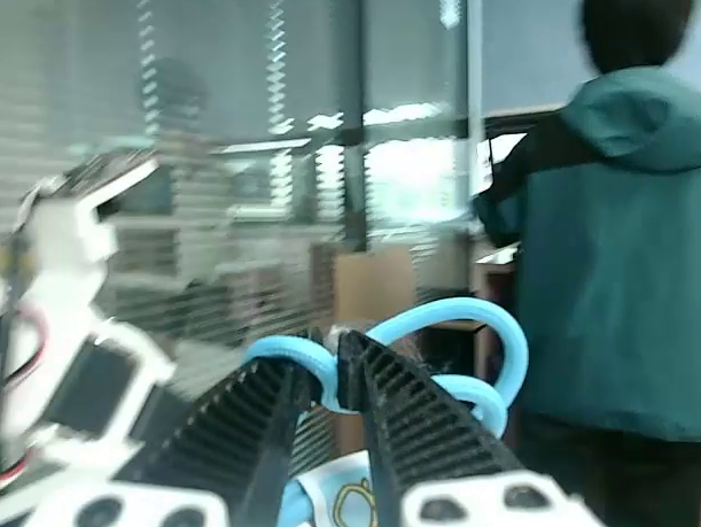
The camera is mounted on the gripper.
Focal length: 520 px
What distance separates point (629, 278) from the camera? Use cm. Point (629, 278) sits about 83.0 cm away.
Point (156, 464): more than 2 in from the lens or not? yes
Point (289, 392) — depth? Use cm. Around 11.0 cm.
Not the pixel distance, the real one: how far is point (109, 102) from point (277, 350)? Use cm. About 84.9 cm, straight-line.
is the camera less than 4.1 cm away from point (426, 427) no
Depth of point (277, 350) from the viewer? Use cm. Point (277, 350) sits about 12.1 cm away.
